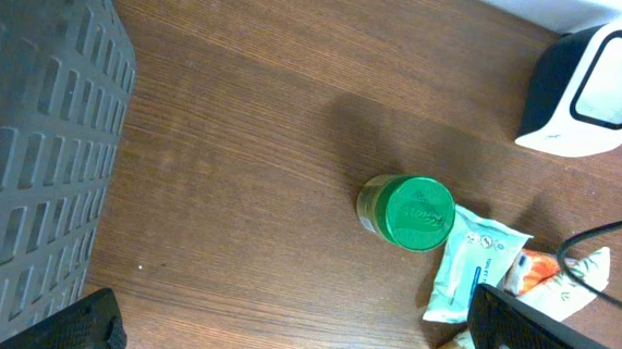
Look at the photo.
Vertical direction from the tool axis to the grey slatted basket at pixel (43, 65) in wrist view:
up
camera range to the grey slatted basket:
16 cm
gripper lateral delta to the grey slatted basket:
12 cm left
